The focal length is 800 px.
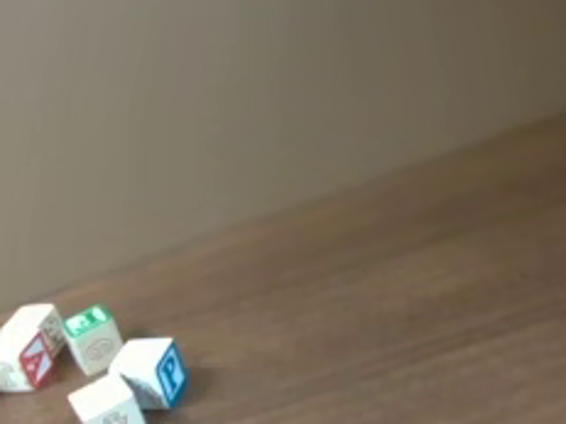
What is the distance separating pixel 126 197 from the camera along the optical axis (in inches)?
24.33

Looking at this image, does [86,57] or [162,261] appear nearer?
[86,57]

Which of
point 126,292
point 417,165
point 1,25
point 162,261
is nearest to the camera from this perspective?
point 1,25

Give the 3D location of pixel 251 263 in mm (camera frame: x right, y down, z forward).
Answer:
(-25, 38, 588)

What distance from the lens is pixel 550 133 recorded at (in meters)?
0.67

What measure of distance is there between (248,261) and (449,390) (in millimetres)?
222

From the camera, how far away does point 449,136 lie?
0.68 meters

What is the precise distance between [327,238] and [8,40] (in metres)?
0.27

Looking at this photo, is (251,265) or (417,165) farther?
(417,165)

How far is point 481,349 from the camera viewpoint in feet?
1.42

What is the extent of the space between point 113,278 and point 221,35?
0.677ft

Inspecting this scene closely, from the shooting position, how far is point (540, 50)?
0.67m

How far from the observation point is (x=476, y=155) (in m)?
0.66

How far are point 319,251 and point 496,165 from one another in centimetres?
16.1

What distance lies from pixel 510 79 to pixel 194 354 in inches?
14.14

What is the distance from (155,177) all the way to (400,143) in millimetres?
203

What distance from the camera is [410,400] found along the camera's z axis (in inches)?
16.01

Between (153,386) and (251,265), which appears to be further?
(251,265)

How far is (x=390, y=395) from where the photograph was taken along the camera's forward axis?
16.28 inches

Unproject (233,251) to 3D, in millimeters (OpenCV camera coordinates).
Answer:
(-39, 31, 613)

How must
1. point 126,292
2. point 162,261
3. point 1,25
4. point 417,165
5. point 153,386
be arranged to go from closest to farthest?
point 153,386, point 1,25, point 126,292, point 162,261, point 417,165

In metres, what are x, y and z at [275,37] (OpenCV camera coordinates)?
(-0.007, -0.131, 0.610)

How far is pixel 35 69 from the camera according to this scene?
1.865 ft
